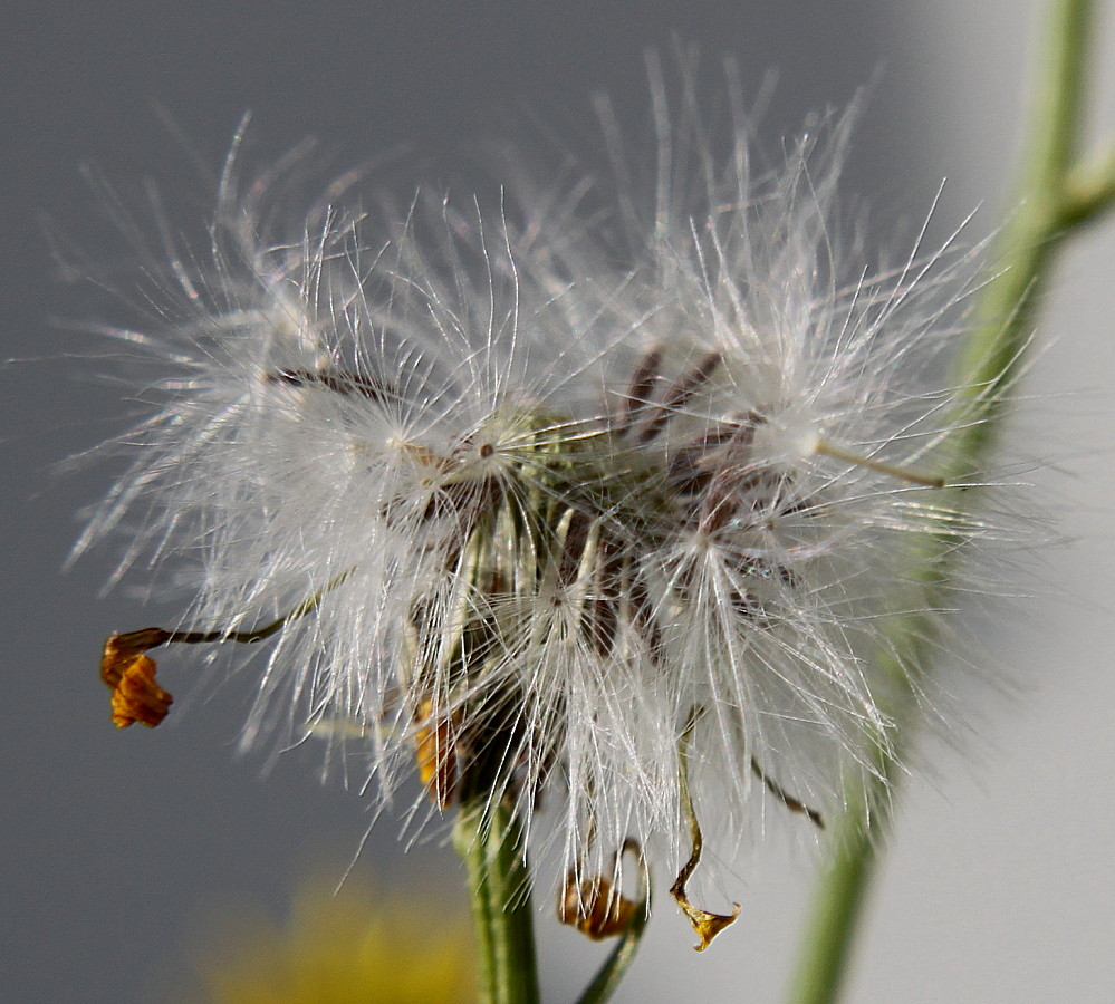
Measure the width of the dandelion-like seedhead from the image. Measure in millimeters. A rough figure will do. Approx. 18 millimeters.
